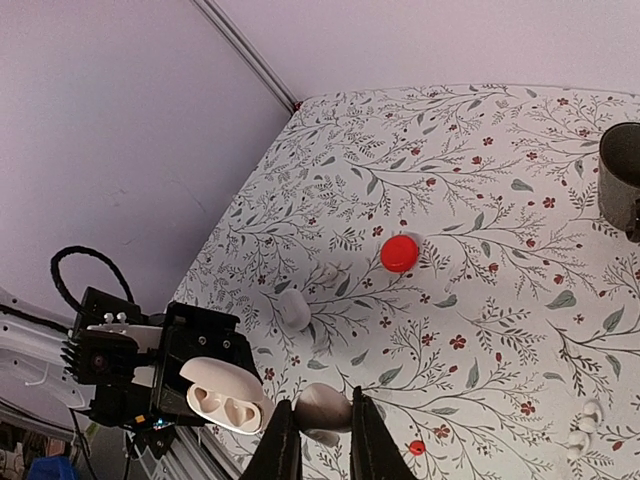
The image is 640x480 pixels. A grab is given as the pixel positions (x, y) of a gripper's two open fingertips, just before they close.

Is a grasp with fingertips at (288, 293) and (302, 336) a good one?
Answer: Yes

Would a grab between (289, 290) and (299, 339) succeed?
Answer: Yes

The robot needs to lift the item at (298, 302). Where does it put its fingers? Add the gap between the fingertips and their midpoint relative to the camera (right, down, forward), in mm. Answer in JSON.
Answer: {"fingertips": [[282, 323], [314, 300]], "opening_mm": 58, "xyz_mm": [-32, 104, 466]}

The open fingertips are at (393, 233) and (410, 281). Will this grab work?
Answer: Yes

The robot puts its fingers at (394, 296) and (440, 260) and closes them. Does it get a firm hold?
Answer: No

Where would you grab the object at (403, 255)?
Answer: [[379, 272], [422, 240]]

